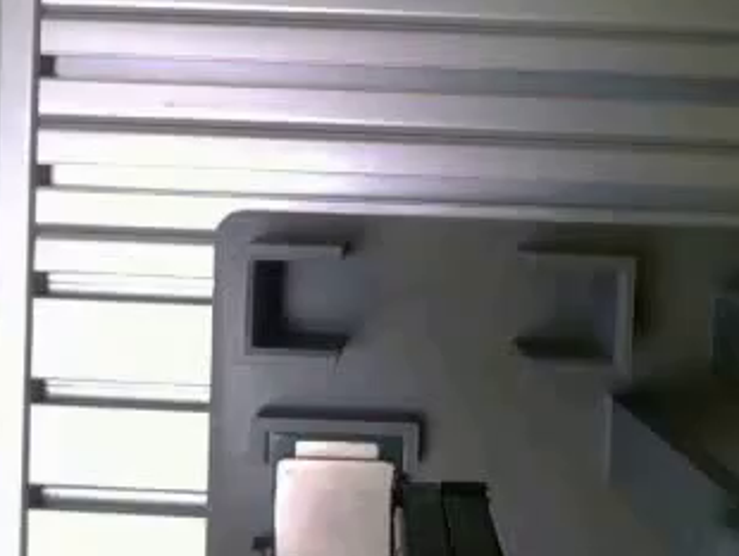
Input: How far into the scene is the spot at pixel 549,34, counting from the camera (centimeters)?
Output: roughly 33.5 cm
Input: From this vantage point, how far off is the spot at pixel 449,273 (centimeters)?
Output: roughly 33.7 cm
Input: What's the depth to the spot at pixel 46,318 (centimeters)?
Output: roughly 34.6 cm
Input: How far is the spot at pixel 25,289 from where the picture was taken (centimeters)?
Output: roughly 34.5 cm
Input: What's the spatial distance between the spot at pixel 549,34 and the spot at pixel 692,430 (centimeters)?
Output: roughly 15.1 cm
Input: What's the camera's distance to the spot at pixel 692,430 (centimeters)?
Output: roughly 34.1 cm
